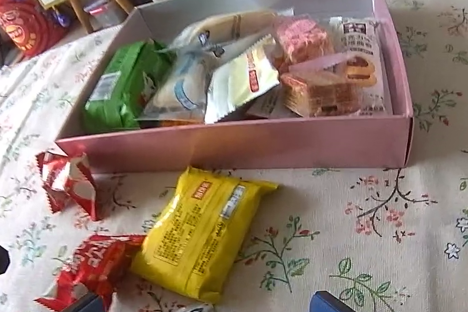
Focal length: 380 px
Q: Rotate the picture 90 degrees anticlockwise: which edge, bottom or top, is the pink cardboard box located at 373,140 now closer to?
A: Top.
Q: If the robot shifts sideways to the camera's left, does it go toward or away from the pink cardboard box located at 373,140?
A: Away from.
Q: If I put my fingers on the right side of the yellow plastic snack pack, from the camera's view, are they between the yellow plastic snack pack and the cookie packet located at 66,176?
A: No.
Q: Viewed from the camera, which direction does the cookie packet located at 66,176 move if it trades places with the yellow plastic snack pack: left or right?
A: Right.
